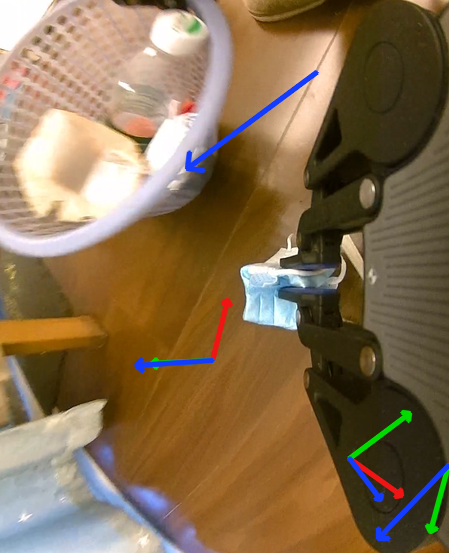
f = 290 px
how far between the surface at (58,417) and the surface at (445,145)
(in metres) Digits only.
0.413
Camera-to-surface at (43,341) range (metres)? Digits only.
0.340
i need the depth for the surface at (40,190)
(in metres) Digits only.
0.178
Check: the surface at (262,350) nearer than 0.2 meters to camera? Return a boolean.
False
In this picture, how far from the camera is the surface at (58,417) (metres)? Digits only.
0.291
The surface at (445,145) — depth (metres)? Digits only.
0.036
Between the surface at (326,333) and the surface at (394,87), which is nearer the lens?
surface at (394,87)
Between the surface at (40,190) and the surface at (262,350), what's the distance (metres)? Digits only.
0.266
